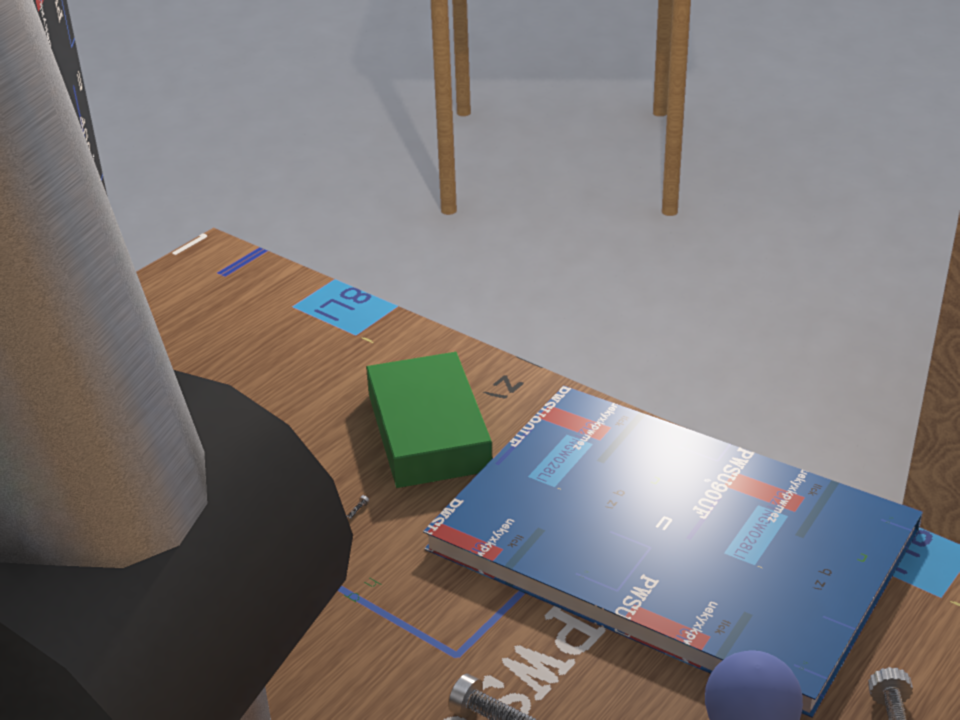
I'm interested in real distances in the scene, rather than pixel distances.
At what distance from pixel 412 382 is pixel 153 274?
0.25 meters

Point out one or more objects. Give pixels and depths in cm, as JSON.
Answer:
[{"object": "box", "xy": [428, 419], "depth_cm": 79.9}]

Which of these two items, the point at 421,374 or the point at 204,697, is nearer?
the point at 204,697

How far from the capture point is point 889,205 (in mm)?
2426

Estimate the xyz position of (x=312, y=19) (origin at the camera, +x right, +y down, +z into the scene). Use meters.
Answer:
(-0.374, -0.761, 3.164)

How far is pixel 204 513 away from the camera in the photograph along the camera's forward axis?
0.44 m

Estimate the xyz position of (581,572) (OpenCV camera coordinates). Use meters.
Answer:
(0.051, 0.106, 0.710)

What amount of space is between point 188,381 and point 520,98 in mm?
2390

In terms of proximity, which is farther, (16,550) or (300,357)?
(300,357)

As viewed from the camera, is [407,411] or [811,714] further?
[407,411]

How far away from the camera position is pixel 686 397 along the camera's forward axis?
78.93 inches

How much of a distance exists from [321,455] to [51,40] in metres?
0.28

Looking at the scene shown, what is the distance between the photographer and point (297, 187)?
2536 millimetres

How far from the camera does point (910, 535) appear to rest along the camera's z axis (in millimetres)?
742

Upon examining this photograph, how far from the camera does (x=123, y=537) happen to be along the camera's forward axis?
41.7cm

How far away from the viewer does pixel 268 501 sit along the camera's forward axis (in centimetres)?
46.1

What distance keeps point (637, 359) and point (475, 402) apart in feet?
4.24

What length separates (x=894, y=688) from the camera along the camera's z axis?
2.114 feet
